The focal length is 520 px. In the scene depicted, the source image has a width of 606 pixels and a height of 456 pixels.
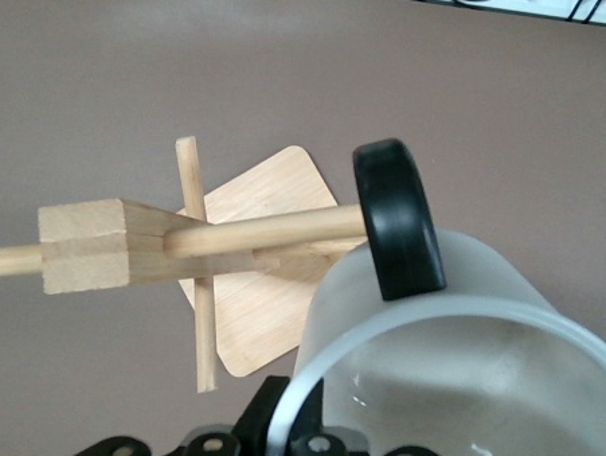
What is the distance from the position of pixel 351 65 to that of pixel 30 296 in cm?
37.3

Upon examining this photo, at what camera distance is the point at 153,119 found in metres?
0.50

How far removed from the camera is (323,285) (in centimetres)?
17.6

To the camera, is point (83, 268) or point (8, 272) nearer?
point (83, 268)

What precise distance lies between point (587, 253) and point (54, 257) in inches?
17.68

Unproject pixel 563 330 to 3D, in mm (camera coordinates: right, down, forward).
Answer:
(58, 23, 113)

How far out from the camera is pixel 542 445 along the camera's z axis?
159 mm

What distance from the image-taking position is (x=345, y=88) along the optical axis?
19.10 inches

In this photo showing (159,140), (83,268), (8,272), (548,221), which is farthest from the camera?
(159,140)

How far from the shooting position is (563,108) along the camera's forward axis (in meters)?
0.47

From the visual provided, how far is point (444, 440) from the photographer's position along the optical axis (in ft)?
0.62

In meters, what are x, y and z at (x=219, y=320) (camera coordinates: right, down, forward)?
(-0.075, 0.083, 0.471)

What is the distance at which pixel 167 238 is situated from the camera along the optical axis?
0.568ft

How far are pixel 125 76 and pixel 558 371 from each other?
1.528ft

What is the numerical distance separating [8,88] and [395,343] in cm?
48.1

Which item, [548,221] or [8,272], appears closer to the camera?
[8,272]

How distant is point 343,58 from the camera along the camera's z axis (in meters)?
0.49
